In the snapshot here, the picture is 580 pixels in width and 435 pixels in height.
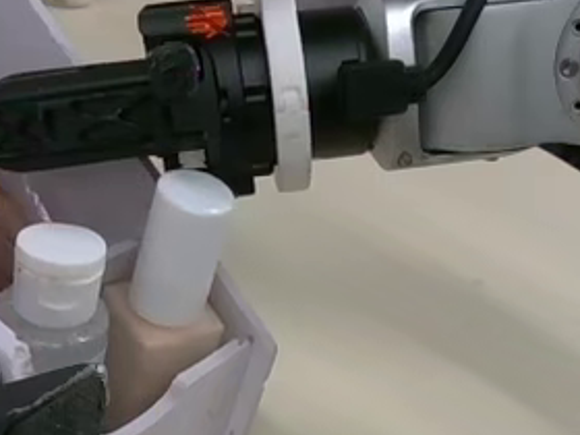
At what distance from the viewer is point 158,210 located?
23.9cm

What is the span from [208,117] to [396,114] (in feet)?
0.191

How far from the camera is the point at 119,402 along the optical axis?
259mm

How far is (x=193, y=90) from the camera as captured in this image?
24.2 cm

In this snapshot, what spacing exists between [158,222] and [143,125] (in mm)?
31

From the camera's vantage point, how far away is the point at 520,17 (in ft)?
0.819

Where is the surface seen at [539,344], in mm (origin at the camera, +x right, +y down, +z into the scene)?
(136, 70, 437)

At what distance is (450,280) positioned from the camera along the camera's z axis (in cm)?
46.9

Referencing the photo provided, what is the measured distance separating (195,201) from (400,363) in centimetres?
18.8

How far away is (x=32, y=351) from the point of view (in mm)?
208

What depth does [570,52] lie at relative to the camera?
0.800 feet

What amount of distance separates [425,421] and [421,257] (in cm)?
14.3

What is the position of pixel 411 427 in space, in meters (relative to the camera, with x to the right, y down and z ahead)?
(0.054, 0.093, 0.354)

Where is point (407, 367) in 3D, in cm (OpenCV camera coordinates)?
(5.7, 7.3, 38.9)

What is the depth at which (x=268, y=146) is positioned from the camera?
9.98 inches

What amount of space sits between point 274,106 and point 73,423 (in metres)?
0.166

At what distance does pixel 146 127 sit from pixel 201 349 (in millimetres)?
74

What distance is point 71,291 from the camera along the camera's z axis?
211 millimetres
